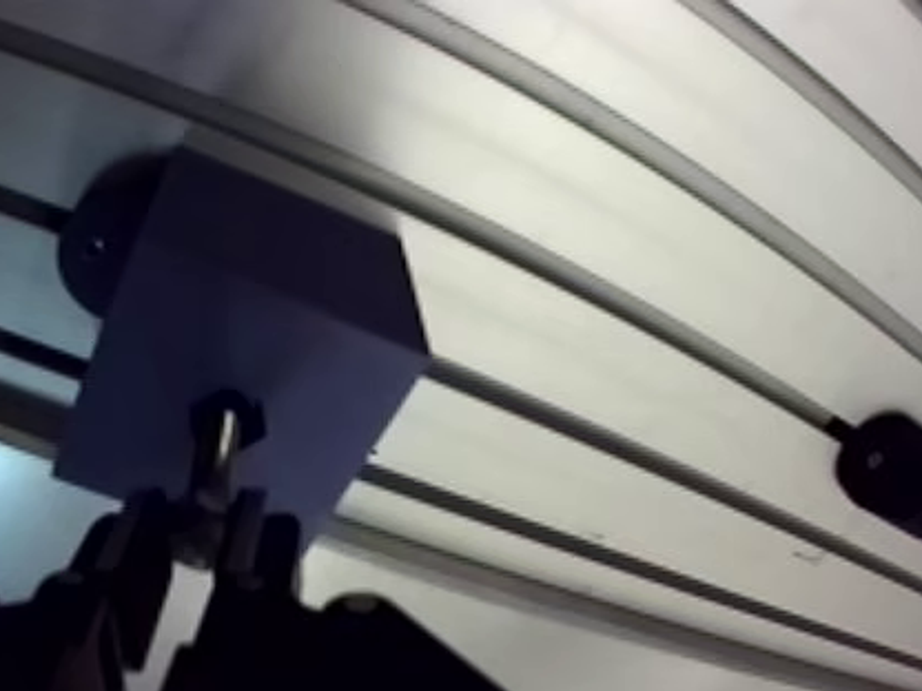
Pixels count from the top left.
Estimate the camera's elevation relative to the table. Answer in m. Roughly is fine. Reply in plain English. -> The camera is 0.24 metres above the table.
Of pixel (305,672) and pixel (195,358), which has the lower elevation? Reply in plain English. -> Of pixel (305,672) and pixel (195,358), pixel (195,358) is lower.
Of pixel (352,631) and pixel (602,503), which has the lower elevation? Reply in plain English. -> Of pixel (352,631) and pixel (602,503), pixel (602,503) is lower.
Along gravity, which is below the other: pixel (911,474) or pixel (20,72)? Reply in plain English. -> Of pixel (911,474) and pixel (20,72), pixel (20,72) is lower.
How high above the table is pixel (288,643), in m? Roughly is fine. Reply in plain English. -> Relative to the table, the height of pixel (288,643) is 0.16 metres.
